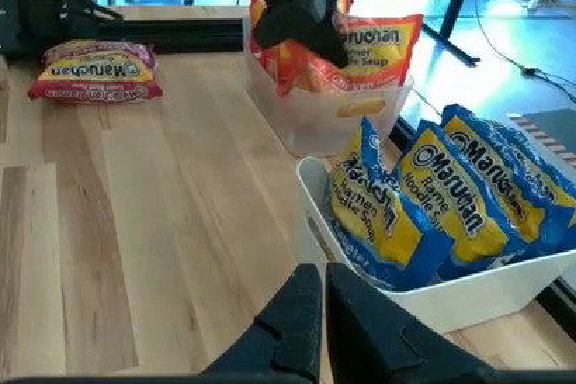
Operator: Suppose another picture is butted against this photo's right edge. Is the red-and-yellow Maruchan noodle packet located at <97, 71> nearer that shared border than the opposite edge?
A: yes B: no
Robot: B
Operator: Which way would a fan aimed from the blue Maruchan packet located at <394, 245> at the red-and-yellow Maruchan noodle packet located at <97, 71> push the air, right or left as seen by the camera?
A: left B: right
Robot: A
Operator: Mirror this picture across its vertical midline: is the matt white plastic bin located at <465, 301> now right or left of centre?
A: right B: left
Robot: B
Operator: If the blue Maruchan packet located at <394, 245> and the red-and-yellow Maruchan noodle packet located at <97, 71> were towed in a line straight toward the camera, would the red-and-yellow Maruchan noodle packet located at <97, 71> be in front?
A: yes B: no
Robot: B
